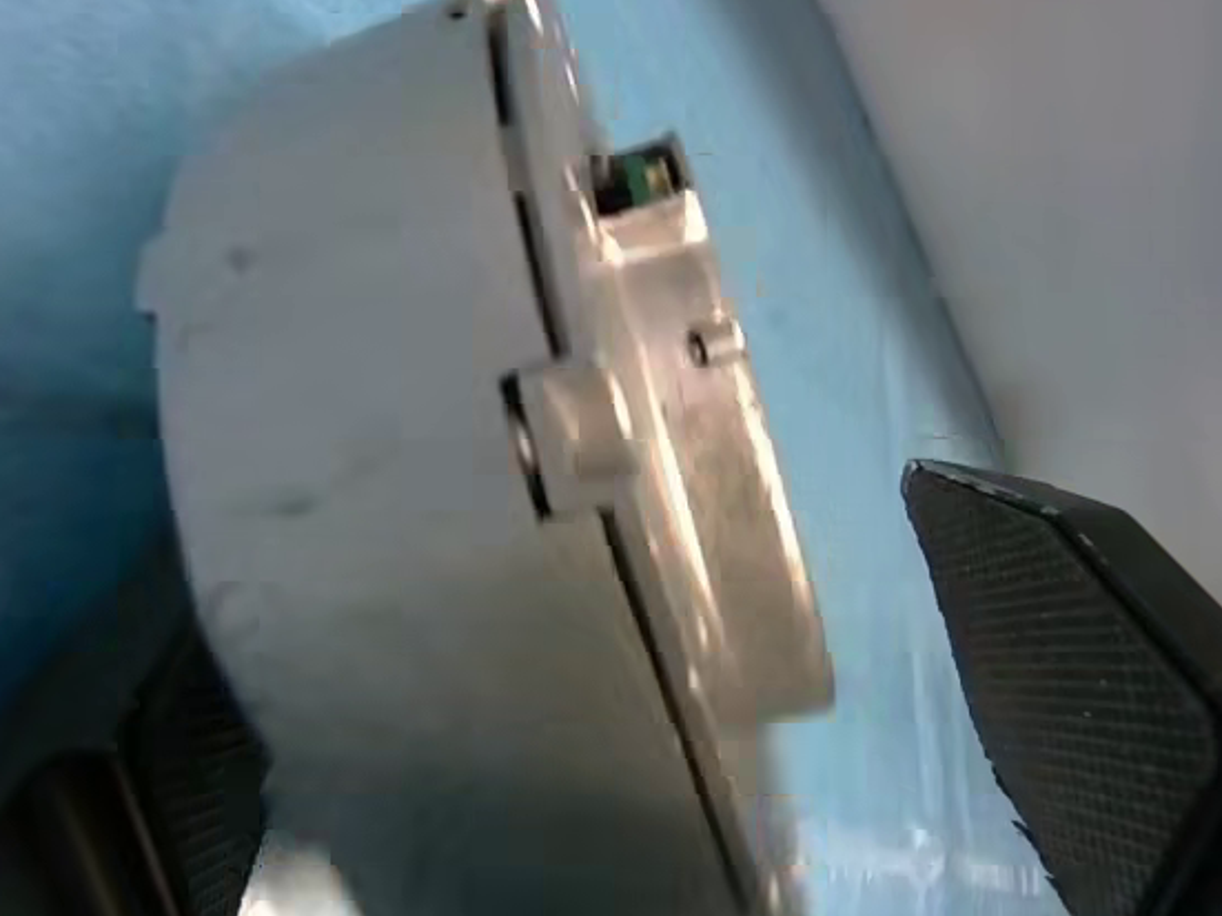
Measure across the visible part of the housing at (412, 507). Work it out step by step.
True size: about 4.9 cm
Edges: (187, 570), (762, 411)
Apparent size = sqrt((762 - 187)^2 + (570 - 411)^2) = 597 px
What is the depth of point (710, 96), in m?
0.224
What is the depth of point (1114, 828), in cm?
6.8
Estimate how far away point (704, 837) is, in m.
0.062
